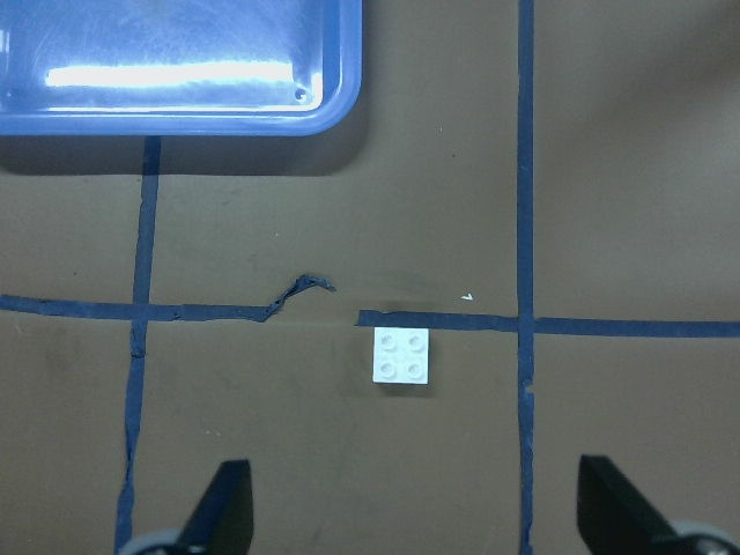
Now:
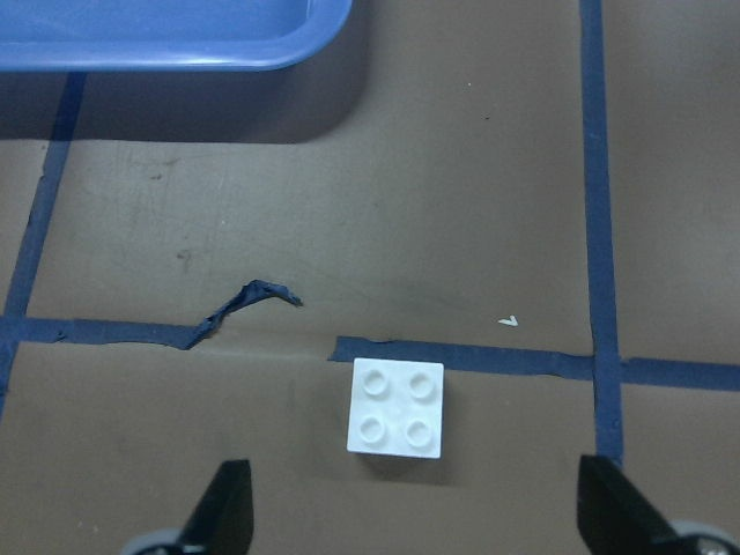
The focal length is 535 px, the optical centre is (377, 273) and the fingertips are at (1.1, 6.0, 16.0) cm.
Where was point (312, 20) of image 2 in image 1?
[335, 98]
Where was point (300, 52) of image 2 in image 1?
[329, 122]
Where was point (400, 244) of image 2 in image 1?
[397, 248]
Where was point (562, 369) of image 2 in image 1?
[499, 326]
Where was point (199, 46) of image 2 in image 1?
[258, 118]
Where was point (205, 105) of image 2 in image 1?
[254, 146]
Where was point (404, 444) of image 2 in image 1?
[406, 376]
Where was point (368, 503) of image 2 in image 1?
[384, 410]
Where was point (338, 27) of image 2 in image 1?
[352, 102]
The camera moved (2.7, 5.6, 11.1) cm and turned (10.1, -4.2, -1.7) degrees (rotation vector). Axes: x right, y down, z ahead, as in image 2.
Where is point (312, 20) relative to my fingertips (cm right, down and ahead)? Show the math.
Match in image 1: (335, 98)
Lens distortion: small
With the camera's turn undone = (335, 98) rotated by (-10.1, 4.2, 1.7) degrees = (379, 197)
Disparity in y = 197 - 20 = 177 px
Pixels from centre = 197 - 273 = -76 px
Depth = (focal length * move down - pixels from centre * move ahead) / disparity = (535 * 5.6 - (-76) * 11.1) / 177 = (2996 - (-843.6)) / 177 = 3839.6 / 177 = 21.7 cm
Right of the camera = (x - centre x) * depth / focal length = (312 - 377) * 21.7 / 535 = -2.6 cm
Down from the camera = (y - centre y) * depth / focal length = (20 - 273) * 21.7 / 535 = -10.3 cm
From the fingertips = (right, down, depth) - fingertips = (-2.6, -10.3, 21.7) - (1.1, 6.0, 16.0) = (-3.7, -16.3, 5.7) cm
Between the fingers? no
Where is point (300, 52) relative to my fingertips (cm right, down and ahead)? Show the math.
Match in image 1: (329, 122)
Lens distortion: small
With the camera's turn undone = (329, 122) rotated by (-10.1, 4.2, 1.7) degrees = (372, 220)
Disparity in y = 220 - 52 = 168 px
Pixels from centre = 220 - 273 = -53 px
Depth = (focal length * move down - pixels from centre * move ahead) / disparity = (535 * 5.6 - (-53) * 11.1) / 168 = (2996 - (-588.3)) / 168 = 3584.3 / 168 = 21.3 cm
Right of the camera = (x - centre x) * depth / focal length = (300 - 377) * 21.3 / 535 = -3.1 cm
Down from the camera = (y - centre y) * depth / focal length = (52 - 273) * 21.3 / 535 = -8.8 cm
From the fingertips = (right, down, depth) - fingertips = (-3.1, -8.8, 21.3) - (1.1, 6.0, 16.0) = (-4.2, -14.8, 5.3) cm
Between the fingers? no
